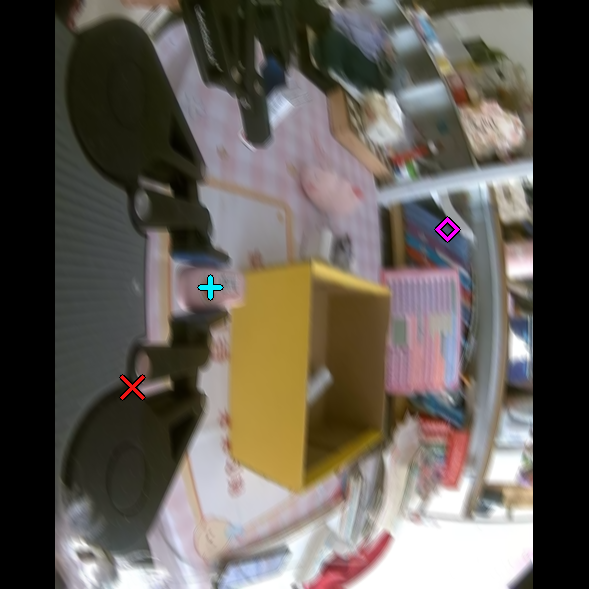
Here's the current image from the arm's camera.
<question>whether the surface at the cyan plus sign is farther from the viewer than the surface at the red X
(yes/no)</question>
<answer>yes</answer>
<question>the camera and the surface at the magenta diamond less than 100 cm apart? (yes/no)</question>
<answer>yes</answer>
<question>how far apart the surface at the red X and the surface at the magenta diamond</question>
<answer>81.6 cm</answer>
